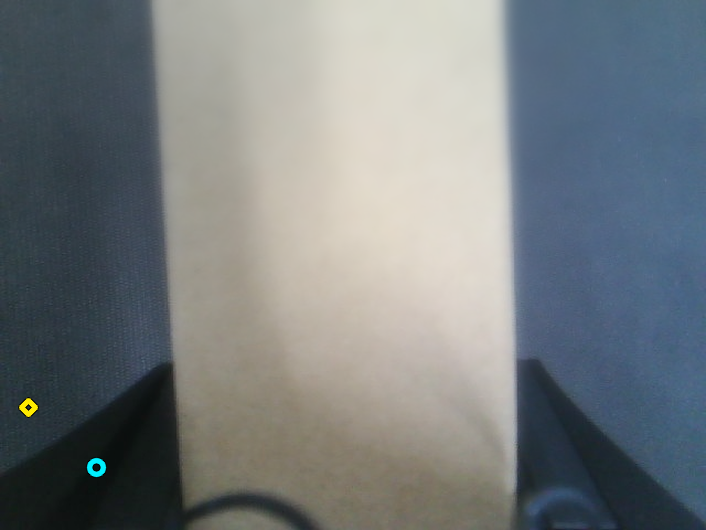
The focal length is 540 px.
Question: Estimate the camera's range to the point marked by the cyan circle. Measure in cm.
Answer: 7

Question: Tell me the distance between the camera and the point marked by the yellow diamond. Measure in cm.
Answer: 22

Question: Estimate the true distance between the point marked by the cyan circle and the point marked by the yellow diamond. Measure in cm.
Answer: 18

